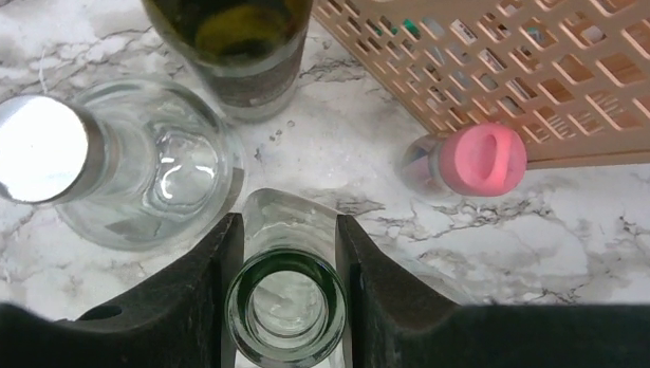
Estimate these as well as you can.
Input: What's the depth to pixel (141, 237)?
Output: I'd say 21.9 centimeters.
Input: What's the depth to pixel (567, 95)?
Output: I'd say 20.9 centimeters.
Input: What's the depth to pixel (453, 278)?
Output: I'd say 38.2 centimeters.
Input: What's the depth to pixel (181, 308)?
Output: I'd say 7.6 centimeters.
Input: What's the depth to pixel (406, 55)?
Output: I'd say 30.2 centimeters.
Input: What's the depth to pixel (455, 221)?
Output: I'd say 38.2 centimeters.
